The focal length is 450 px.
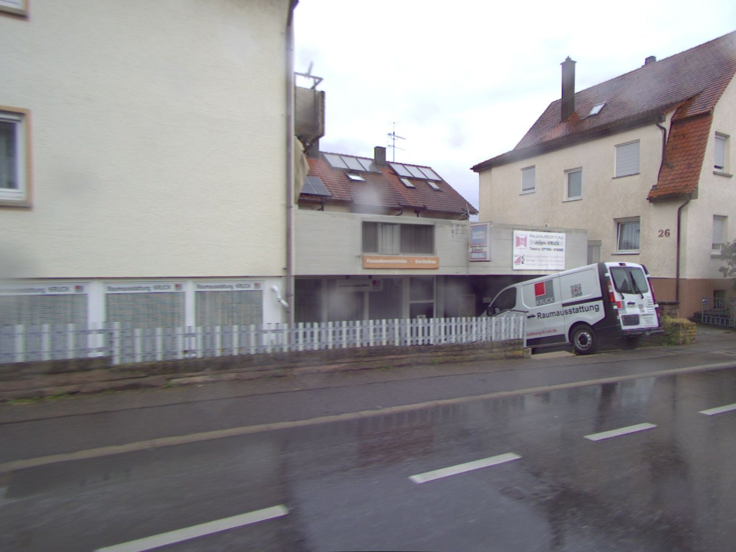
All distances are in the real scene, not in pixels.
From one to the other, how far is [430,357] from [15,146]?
7.22 metres

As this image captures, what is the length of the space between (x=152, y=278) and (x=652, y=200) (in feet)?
53.0

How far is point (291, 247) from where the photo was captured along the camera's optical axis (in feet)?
30.0

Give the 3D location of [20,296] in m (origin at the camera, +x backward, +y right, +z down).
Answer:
(-7.31, -5.46, 0.31)

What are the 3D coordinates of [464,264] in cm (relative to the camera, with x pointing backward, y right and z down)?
(-1118, 241, -28)

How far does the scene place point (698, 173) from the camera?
15.3m

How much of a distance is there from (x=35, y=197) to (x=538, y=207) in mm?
18575

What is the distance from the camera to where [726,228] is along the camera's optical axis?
1627 centimetres

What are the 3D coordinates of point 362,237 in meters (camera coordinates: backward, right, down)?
(-9.87, -0.12, -0.80)

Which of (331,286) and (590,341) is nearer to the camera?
(590,341)

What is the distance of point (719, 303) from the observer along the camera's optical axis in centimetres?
1616

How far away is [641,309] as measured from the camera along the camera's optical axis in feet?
32.8

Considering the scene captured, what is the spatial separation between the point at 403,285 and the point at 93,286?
24.7ft

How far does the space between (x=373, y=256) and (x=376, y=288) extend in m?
2.59

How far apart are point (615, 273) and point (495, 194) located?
43.9ft

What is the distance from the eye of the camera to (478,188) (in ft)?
79.0

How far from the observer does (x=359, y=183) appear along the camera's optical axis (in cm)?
2960

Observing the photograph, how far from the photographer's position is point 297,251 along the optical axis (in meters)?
9.23

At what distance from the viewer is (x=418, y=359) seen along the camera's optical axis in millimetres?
7246

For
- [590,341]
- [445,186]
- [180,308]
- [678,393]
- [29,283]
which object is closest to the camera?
[29,283]

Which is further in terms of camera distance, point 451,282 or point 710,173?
point 710,173

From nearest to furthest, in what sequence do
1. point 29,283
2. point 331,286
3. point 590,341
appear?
point 29,283 < point 590,341 < point 331,286
